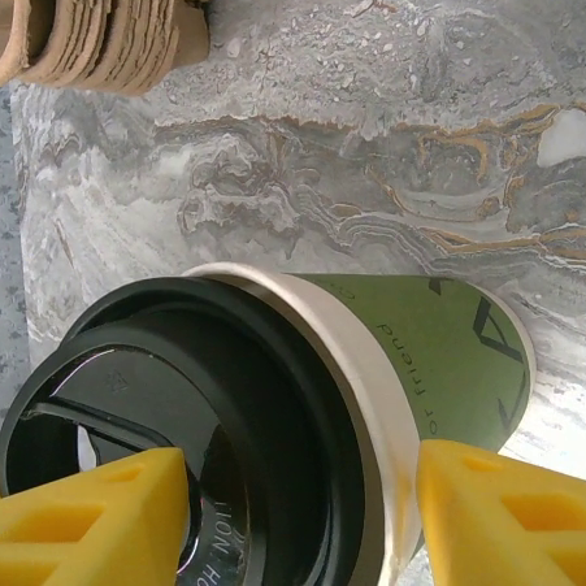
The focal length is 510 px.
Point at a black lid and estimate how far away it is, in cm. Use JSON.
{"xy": [185, 364], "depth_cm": 9.3}
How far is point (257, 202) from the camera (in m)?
0.266
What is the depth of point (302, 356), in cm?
9.7
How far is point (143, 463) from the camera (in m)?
0.082
